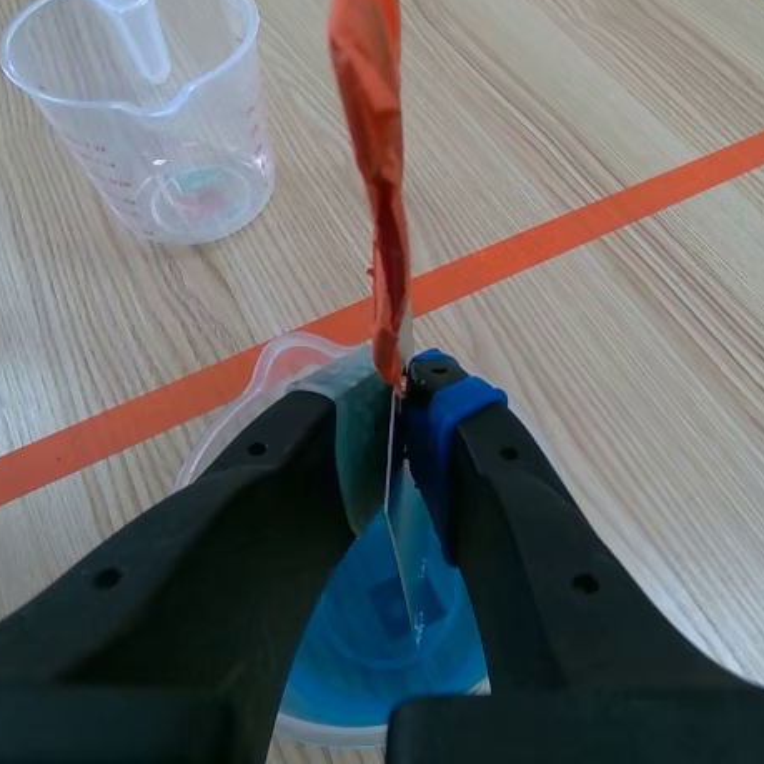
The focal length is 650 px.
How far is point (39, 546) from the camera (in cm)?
23.3
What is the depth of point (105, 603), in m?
0.062
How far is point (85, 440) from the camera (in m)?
0.254
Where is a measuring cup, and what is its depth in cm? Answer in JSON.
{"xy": [138, 65], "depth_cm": 28.8}
